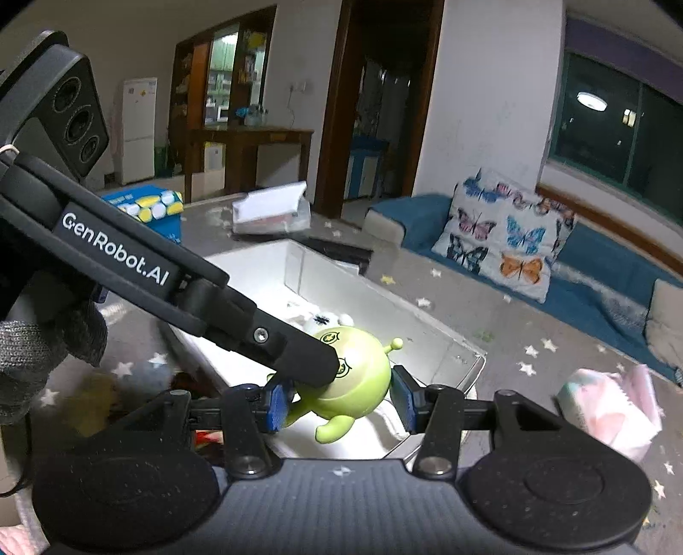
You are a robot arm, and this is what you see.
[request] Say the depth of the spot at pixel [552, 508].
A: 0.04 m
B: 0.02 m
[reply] A
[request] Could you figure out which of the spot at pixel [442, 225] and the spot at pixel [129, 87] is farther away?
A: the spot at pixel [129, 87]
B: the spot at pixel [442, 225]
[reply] A
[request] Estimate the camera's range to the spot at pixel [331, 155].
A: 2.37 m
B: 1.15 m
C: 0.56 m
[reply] A
